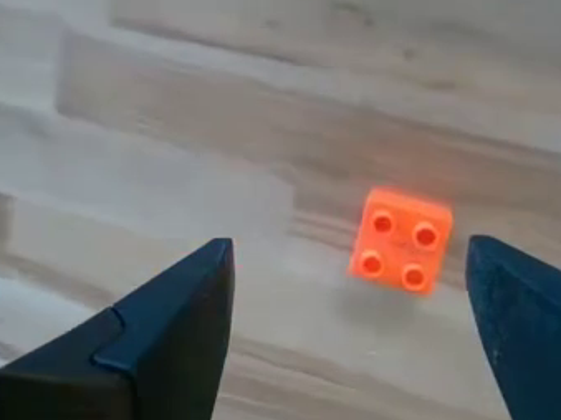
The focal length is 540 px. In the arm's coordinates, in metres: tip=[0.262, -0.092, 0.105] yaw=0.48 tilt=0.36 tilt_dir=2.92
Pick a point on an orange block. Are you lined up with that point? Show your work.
Orange block: pixel (404, 230)
Spot straight below the gripper: (412, 178)
Offset right in the image: about 0.000 m
Offset up in the image: about -0.018 m
Image right, in the arm's axes = (cos(yaw), sin(yaw)) = (cos(0.48), sin(0.48)) = (0.887, 0.462)
Image up, in the arm's axes = (-sin(yaw), cos(yaw)) = (-0.462, 0.887)
Move = offset right * image right + offset up * image up = 0.000 * (0.887, 0.462) + (-0.018) * (-0.462, 0.887) = (0.008, -0.016) m
Target = tip + move = (0.262, -0.092) + (0.008, -0.016) = (0.270, -0.108) m
Distance to move = sqrt(0.008^2 + (-0.016)^2) = 0.018 m
Lined up (within 0.02 m)? 0.018 < 0.02, so yes
